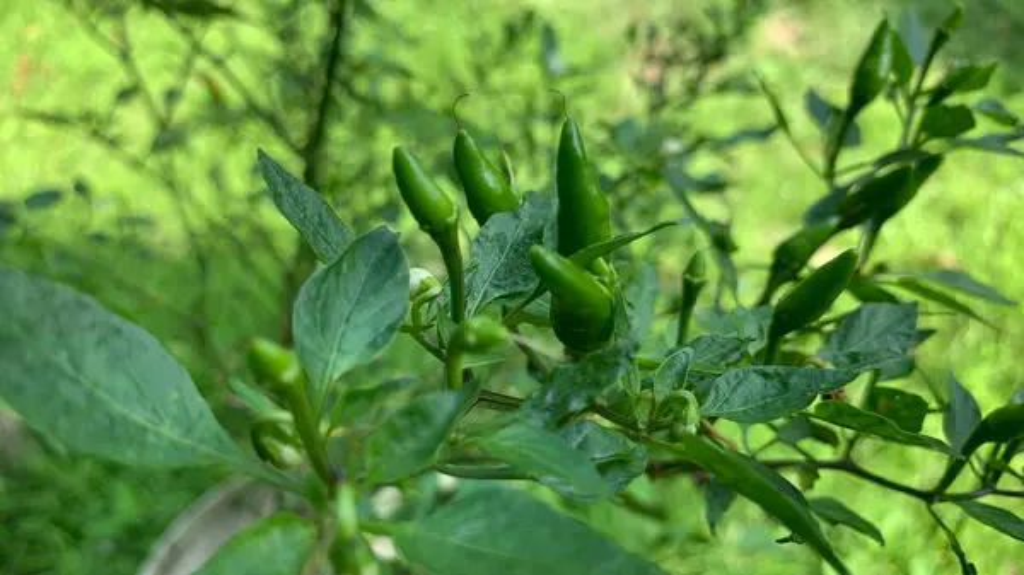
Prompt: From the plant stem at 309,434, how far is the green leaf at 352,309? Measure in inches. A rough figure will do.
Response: 1 in.

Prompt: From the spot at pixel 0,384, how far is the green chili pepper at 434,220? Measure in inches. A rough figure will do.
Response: 4 in.

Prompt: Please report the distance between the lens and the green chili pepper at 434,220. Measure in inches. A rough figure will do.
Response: 13 in.

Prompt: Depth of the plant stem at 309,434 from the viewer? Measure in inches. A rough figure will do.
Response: 11 in.

